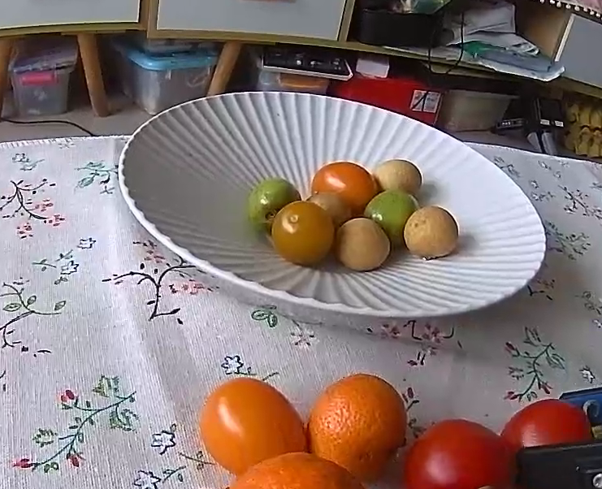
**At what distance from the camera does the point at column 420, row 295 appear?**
24 centimeters

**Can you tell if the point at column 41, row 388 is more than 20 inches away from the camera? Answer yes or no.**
No

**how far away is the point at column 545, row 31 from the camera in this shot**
131 centimeters

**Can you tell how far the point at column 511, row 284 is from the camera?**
24 centimeters

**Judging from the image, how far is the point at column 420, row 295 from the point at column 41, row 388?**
15 centimeters

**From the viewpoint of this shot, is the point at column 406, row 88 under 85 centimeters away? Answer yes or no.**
No

